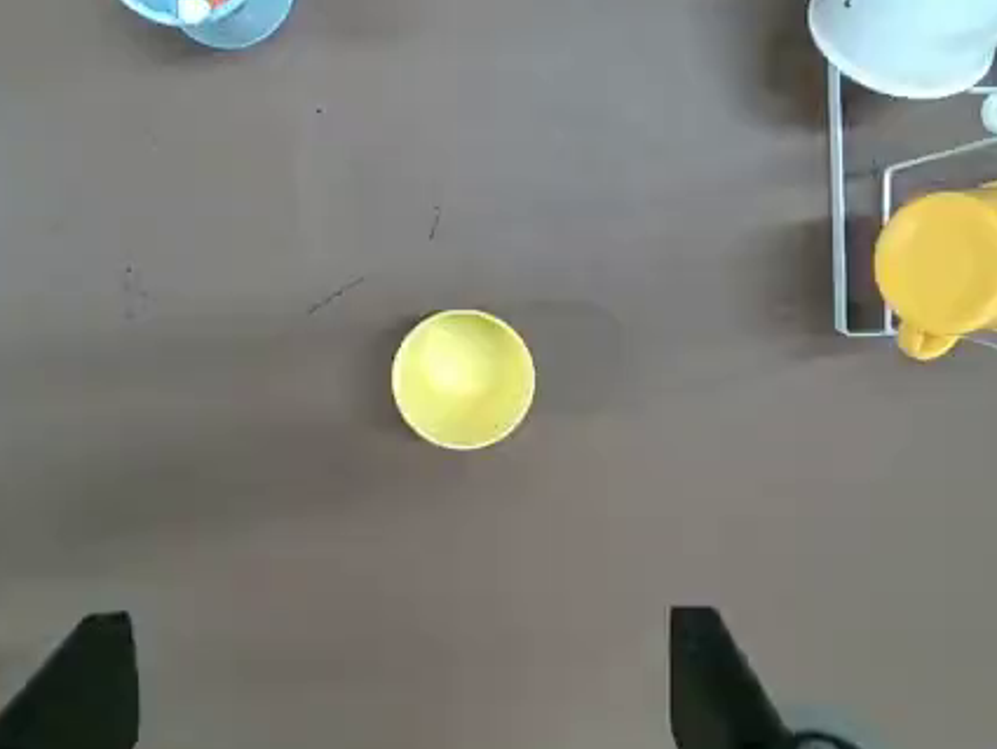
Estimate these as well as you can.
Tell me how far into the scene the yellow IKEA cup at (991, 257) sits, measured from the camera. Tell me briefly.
About 0.397 m from the camera.
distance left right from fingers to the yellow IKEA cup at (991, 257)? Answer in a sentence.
My estimate is 0.241 m to the right.
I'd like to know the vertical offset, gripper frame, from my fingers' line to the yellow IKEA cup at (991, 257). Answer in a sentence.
Moving 0.043 m up aligns it.
